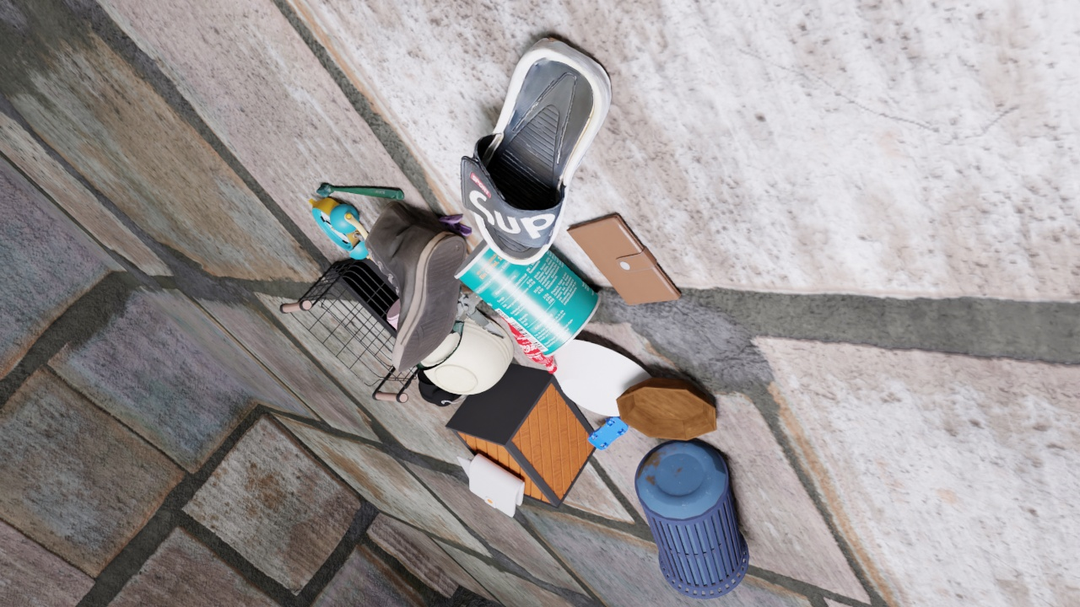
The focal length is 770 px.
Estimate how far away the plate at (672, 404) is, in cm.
99.3
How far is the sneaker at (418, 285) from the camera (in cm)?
105.6
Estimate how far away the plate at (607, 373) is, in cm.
106.1
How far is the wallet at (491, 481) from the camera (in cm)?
124.0
